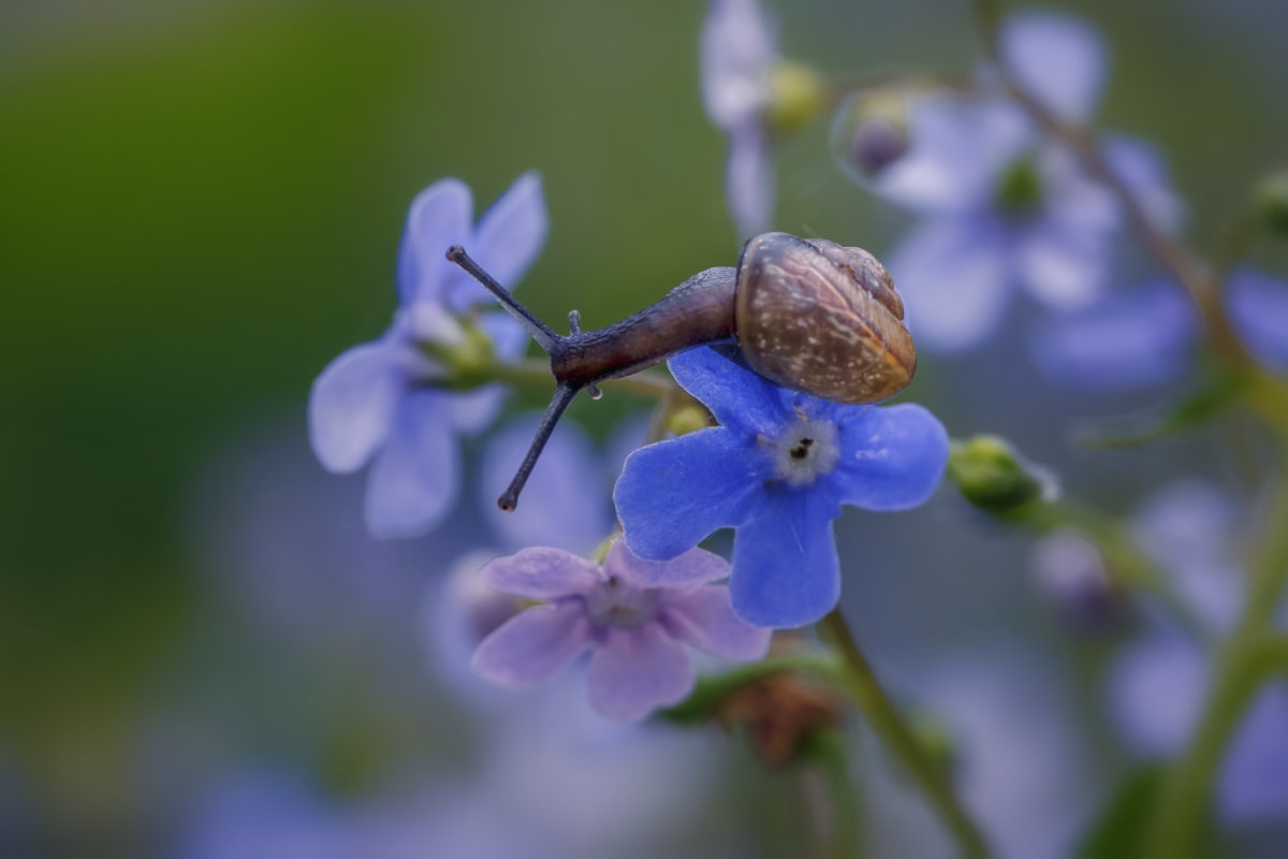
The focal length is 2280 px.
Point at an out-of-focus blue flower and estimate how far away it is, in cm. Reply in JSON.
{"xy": [405, 376], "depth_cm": 6.9}
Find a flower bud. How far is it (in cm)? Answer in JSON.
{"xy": [997, 476], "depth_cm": 6.5}
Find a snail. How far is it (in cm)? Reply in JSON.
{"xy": [748, 322], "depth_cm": 5.8}
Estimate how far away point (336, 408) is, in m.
0.066
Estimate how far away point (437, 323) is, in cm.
6.9
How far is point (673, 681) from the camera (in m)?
0.062
